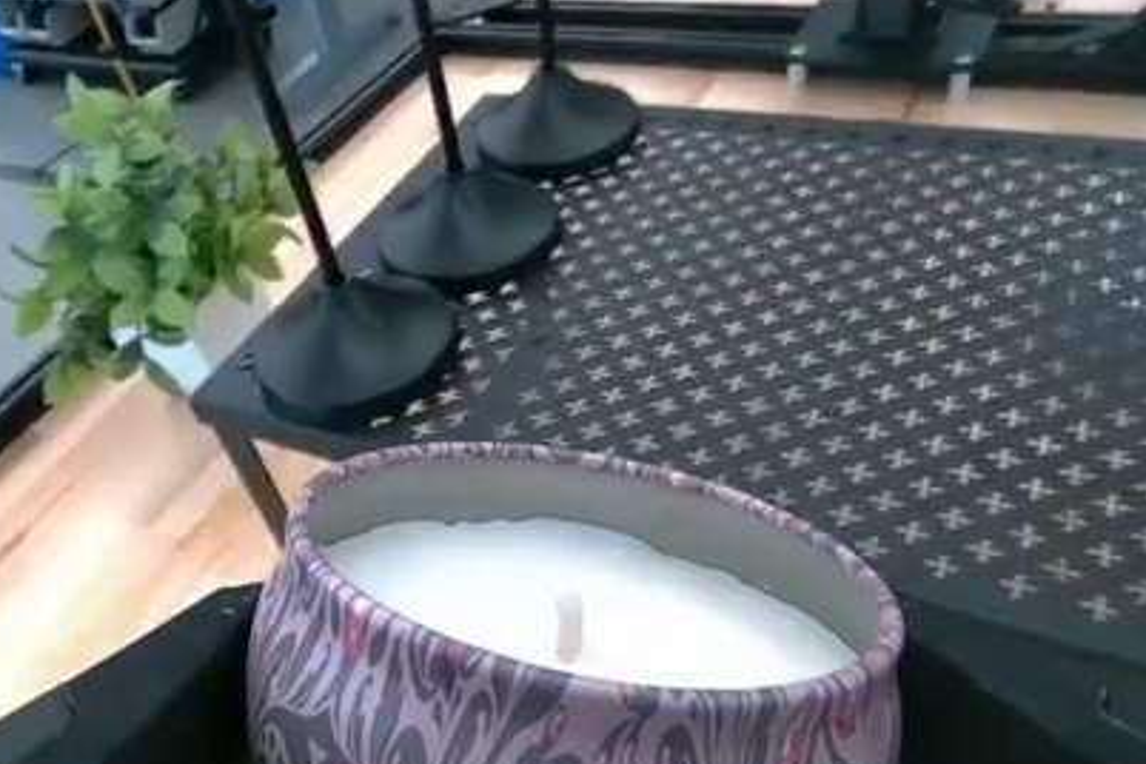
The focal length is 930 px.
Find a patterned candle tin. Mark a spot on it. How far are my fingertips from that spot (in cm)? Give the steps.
Where the fingertips would meet: at (560, 622), depth ≈ 11.0 cm
Patterned candle tin: at (577, 697), depth ≈ 6.8 cm
Ahead = object depth - fingertip depth = 6.8 - 11.0 = -4.2 cm
Right of the fingertips ≈ -0.3 cm
Down from the fingertips ≈ -0.2 cm
Distance = √(ahead² + right² + down²) = √((-4.2)² + (-0.3)² + (-0.2)²) = 4.2 cm
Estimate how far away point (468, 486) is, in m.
0.11
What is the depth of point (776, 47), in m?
0.68
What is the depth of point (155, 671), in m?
0.08
